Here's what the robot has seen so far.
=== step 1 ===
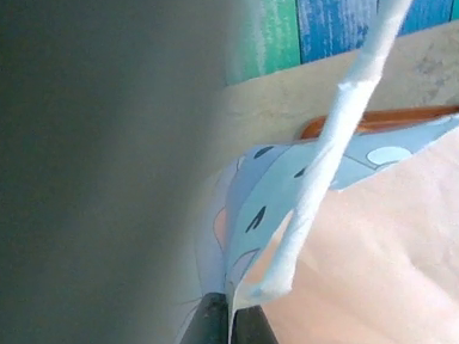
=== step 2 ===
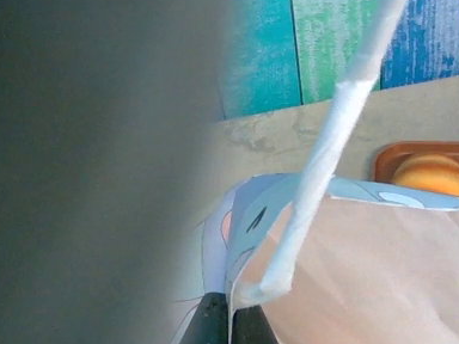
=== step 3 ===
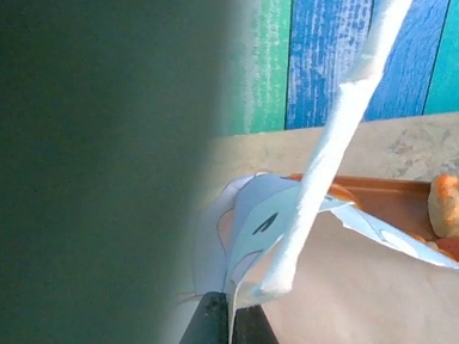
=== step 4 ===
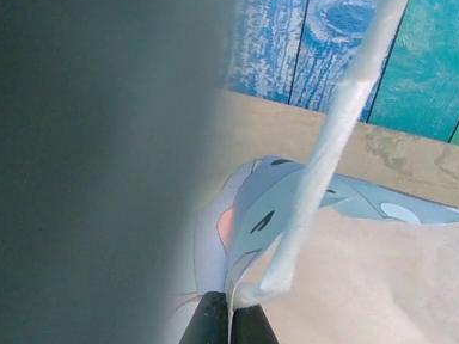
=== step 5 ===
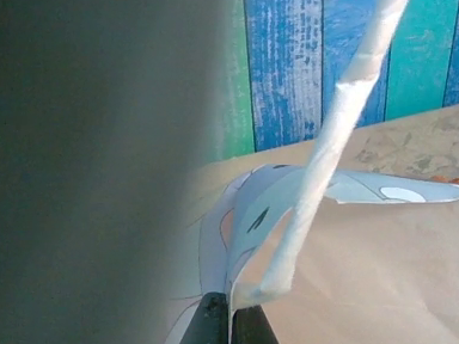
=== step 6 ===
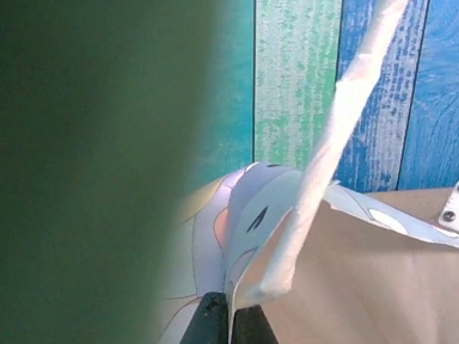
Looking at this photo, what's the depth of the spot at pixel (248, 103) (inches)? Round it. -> 21 inches.
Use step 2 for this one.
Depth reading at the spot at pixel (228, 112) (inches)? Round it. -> 22 inches.
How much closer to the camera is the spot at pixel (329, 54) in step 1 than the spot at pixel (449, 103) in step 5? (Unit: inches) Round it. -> 4 inches.
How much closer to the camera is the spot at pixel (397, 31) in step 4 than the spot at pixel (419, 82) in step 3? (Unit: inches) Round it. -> 5 inches.
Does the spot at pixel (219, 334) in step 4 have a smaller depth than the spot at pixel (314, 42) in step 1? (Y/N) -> Y.
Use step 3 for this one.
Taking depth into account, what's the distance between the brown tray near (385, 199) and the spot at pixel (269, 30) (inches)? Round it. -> 9 inches.
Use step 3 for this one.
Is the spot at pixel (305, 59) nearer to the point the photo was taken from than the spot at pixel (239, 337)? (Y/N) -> N.
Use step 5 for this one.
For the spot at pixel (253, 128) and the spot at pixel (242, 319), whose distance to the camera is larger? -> The spot at pixel (253, 128).
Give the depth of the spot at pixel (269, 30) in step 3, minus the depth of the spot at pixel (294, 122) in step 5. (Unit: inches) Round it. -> -4 inches.
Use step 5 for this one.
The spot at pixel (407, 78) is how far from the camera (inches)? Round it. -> 25 inches.
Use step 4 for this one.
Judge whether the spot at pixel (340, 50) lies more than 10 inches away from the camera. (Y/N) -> Y.
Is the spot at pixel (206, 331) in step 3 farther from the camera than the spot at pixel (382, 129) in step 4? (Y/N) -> N.
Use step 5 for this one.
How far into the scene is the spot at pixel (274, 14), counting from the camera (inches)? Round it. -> 21 inches.
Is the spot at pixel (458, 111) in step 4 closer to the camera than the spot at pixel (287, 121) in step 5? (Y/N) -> Y.
